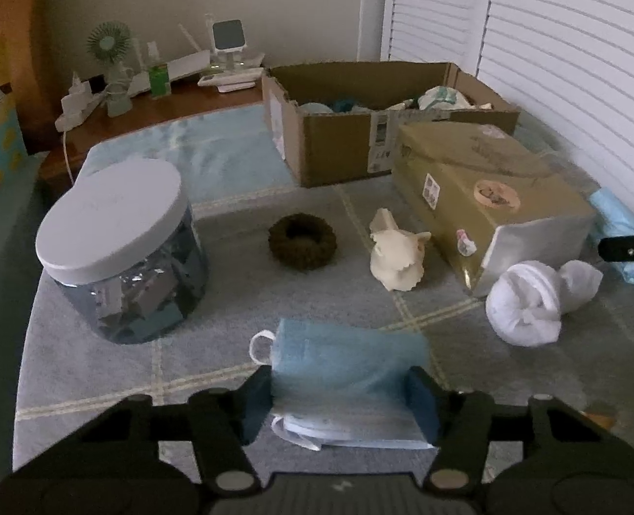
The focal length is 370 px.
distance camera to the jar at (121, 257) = 6 inches.
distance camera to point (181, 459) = 6 inches.
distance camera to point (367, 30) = 34 inches.
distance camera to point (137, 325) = 8 inches.
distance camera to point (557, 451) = 2 inches.
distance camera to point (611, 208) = 8 inches.
